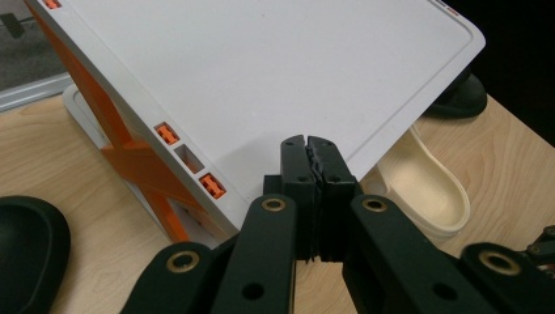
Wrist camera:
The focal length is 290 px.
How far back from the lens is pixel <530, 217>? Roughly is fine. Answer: 37 centimetres.
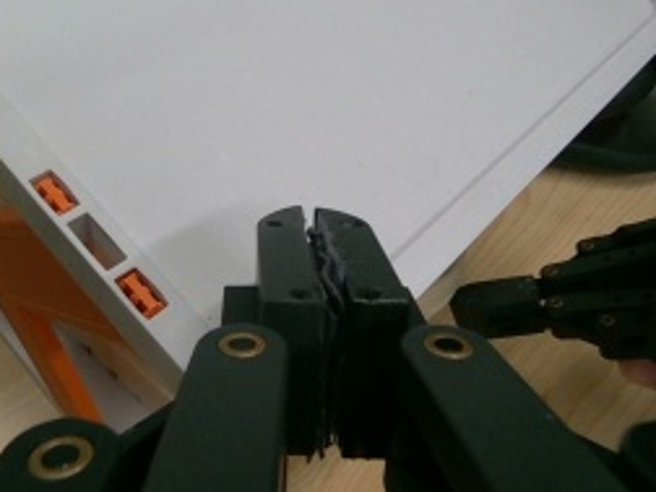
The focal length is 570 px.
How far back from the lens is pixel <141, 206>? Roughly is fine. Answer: 11 centimetres.
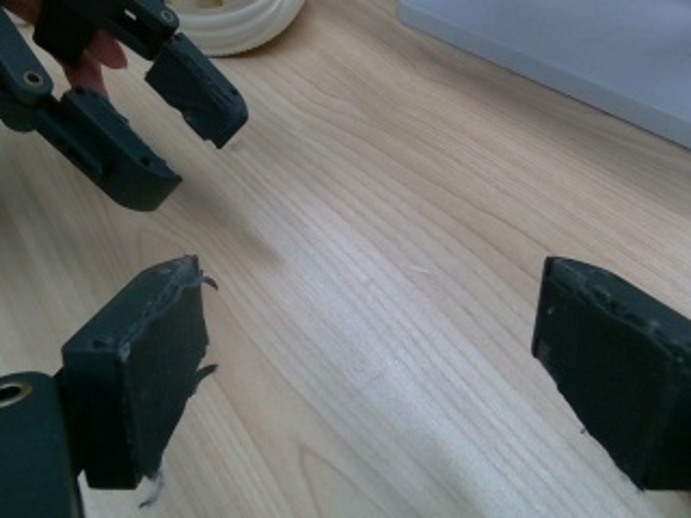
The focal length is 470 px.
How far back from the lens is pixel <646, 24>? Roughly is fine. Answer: 27 centimetres.
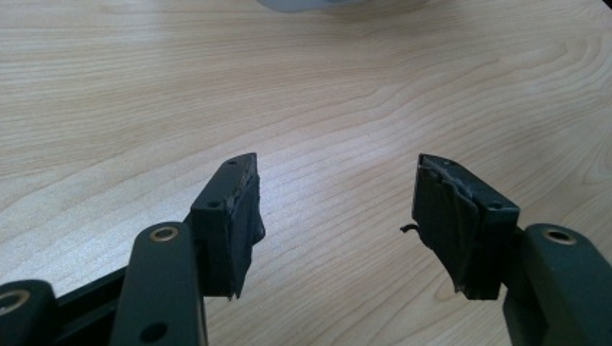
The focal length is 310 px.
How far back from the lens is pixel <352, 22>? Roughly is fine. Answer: 25 centimetres.
